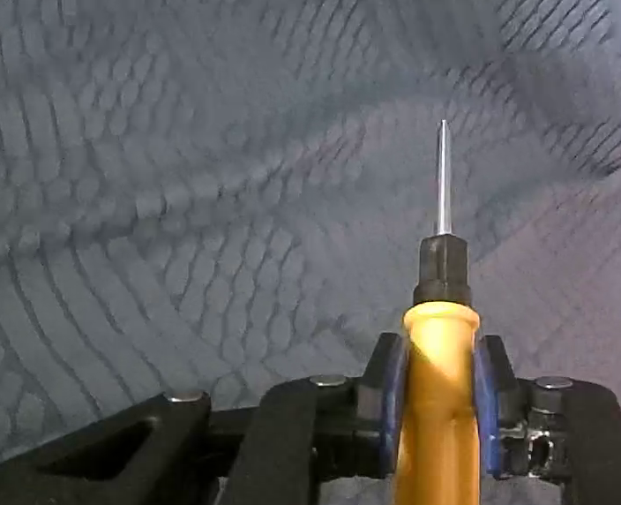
Operator: Could you estimate how far point (50, 44) is from the camera, in centimetres?
Robot: approximately 25.1 centimetres
Operator: Is the gap between the camera and point (125, 229) smaller than 15 centimetres? Yes or no?
Robot: no
Operator: How far into the scene is the blue textured bedspread at (230, 102), counting from the camera, in centimetres?
Robot: approximately 29.4 centimetres
Operator: How far away does point (442, 498) sit from the point where this was shot, in centimetres?
Robot: approximately 11.8 centimetres
Operator: Please tell me the depth of point (501, 236) as seen from the camera. (in centimetres)
Robot: approximately 33.4 centimetres
Operator: Point (423, 146) closer than 50 centimetres to the lens? Yes or no?
Robot: yes
Operator: Which sits closer to the camera, point (279, 324) or point (556, 351), in this frame?
Robot: point (279, 324)
